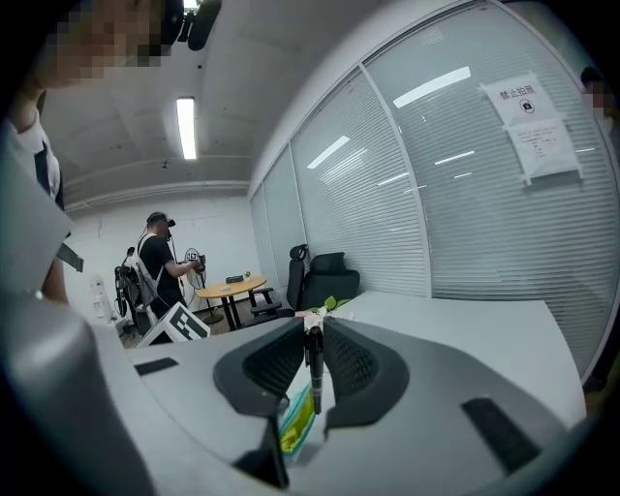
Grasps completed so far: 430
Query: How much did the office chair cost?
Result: Can't tell from the photo.
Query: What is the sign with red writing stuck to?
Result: It is stuck to the glass partition.
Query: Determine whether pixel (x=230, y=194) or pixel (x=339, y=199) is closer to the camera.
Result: Pixel (x=339, y=199).
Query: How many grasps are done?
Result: 430 grasps.
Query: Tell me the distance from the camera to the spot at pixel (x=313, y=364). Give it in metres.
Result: Around 0.10 meters.
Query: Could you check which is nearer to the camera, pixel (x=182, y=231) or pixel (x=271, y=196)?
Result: Pixel (x=271, y=196).
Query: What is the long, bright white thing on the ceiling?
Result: It is a ceiling light.
